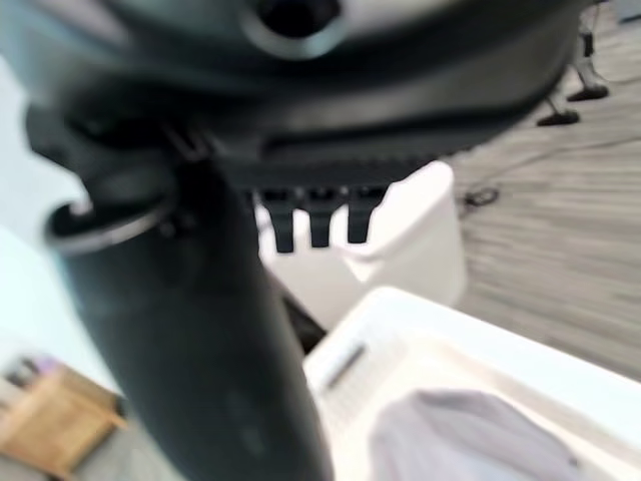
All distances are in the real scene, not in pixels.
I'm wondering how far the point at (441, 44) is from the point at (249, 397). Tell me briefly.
Close to 8.5 centimetres.
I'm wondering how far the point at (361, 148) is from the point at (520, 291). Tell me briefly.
Close to 104.9 centimetres.
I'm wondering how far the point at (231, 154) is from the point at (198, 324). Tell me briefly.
Close to 3.9 centimetres.
